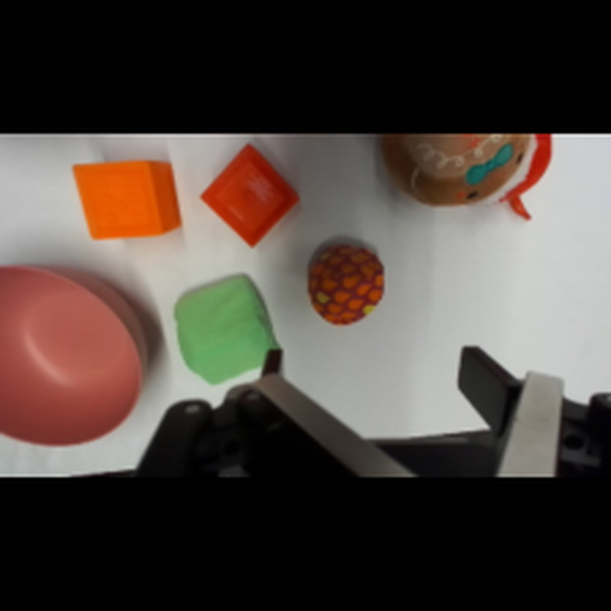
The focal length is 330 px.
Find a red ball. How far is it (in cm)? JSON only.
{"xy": [345, 282], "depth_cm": 26.7}
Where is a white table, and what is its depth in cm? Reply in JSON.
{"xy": [424, 315], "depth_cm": 34.3}
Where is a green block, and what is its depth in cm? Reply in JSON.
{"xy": [225, 328], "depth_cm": 30.1}
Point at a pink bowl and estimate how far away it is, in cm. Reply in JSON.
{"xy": [61, 355], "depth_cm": 33.9}
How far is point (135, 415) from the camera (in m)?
0.370
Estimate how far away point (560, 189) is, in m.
0.306
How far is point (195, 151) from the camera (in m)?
0.284
